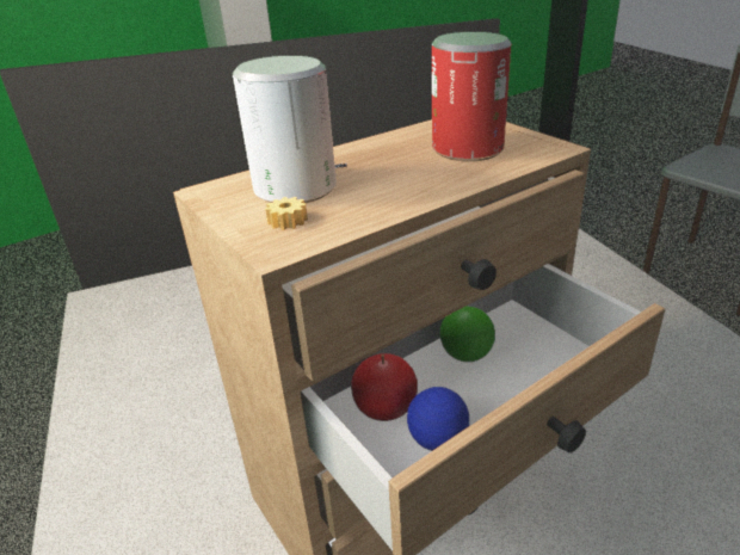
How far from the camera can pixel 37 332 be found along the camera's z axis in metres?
2.221

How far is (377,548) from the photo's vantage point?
629 millimetres

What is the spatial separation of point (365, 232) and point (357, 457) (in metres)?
0.173

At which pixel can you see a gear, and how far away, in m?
[287, 213], 0.453 m

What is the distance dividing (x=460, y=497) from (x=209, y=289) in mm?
290

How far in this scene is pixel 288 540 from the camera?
66.5 centimetres

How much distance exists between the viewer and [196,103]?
128.4cm

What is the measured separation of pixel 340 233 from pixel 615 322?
32.1 cm

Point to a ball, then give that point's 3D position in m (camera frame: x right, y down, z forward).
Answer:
(468, 334), at (0.101, 0.058, 0.583)

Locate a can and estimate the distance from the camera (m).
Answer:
(287,127), 0.454 m

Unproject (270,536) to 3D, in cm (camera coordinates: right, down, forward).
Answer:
(-12.0, 31.5, 71.8)

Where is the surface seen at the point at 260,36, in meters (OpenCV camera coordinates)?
(-0.351, -0.779, 1.839)

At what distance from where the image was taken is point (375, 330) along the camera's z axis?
477mm

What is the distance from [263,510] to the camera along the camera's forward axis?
73.3 centimetres

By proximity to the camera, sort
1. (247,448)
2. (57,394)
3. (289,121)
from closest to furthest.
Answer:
1. (289,121)
2. (247,448)
3. (57,394)

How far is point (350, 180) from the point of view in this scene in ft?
1.747

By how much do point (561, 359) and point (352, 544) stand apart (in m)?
0.291

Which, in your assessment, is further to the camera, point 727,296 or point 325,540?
point 727,296

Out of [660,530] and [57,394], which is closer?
[660,530]

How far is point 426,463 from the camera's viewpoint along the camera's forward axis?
0.408 m
